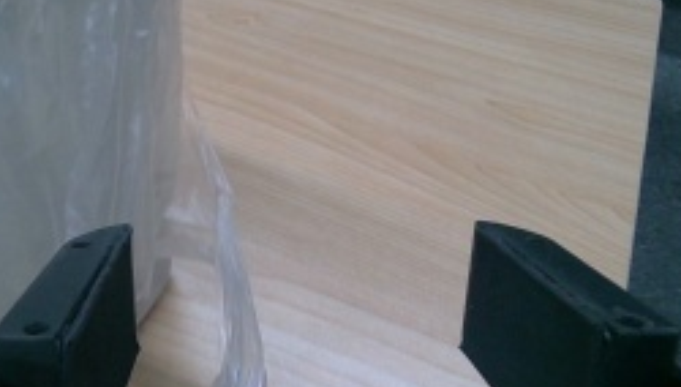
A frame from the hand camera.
The bag at (227, 312) is at a depth of 21.9 cm.
The distance from the camera to point (505, 39) is 39.4 cm.
From point (276, 39) to the bag at (227, 312) it is 20.5 cm.
From the viewpoint of this photo, point (290, 358) is 21.5 cm away.
